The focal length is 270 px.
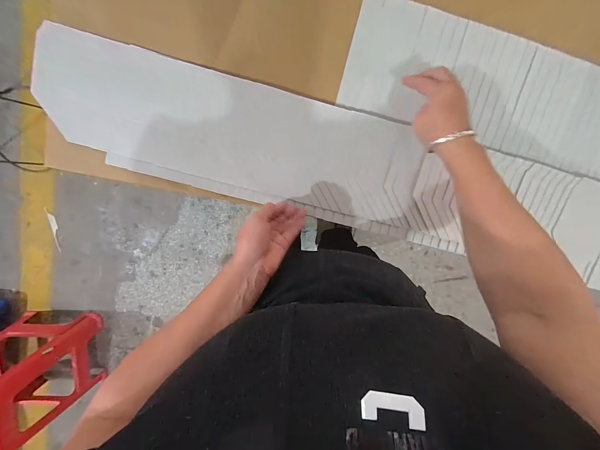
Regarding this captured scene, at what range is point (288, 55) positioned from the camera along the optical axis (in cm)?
46.8

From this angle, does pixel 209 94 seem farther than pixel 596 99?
No

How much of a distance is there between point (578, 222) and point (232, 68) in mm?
690

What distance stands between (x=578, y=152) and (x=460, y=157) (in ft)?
1.106

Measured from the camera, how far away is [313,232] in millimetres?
1294

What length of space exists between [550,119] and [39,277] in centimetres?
196.9

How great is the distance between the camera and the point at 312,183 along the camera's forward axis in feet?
1.521

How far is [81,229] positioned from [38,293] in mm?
408

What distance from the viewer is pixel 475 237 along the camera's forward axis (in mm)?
324

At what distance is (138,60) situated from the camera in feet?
1.324

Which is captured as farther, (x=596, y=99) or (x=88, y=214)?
(x=88, y=214)

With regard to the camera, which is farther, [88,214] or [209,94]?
[88,214]

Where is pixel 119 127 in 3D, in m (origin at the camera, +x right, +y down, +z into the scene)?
(-0.293, -0.158, 0.431)

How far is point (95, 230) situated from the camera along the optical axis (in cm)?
128.8

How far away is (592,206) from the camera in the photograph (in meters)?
0.491

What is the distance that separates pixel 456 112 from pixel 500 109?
19.2 centimetres

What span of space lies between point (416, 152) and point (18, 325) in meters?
1.793

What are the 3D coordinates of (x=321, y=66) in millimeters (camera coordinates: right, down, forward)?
(36, -273, 457)

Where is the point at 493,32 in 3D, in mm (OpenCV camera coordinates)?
(317, -315, 436)

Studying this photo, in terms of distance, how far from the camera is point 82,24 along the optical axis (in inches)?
16.28

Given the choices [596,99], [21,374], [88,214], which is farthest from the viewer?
[88,214]

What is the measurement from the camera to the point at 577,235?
50.4cm

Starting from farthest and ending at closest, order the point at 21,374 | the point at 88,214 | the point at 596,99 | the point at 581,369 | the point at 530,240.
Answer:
the point at 88,214 → the point at 21,374 → the point at 596,99 → the point at 530,240 → the point at 581,369
